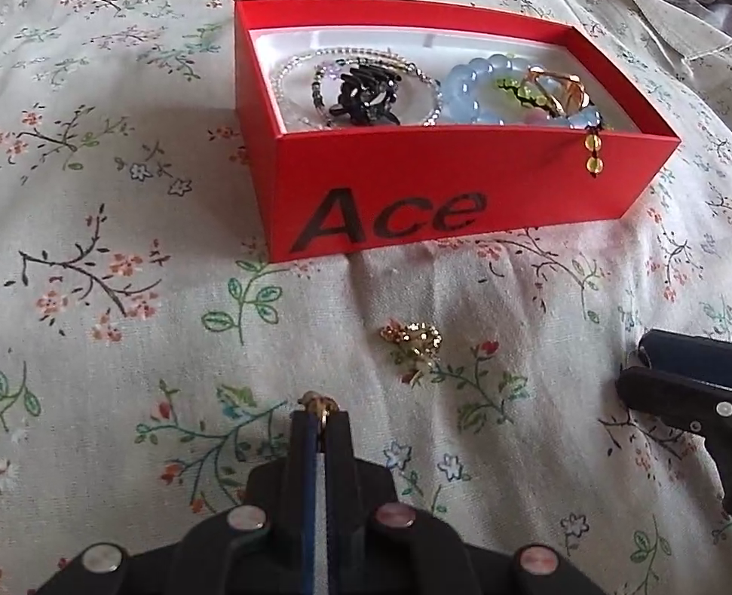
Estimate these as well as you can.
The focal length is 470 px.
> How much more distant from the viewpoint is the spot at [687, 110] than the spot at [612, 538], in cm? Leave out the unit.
20.4
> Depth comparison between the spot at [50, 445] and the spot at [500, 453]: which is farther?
spot at [500, 453]
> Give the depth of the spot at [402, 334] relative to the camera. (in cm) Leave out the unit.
15.4
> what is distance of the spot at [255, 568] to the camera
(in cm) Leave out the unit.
6.5
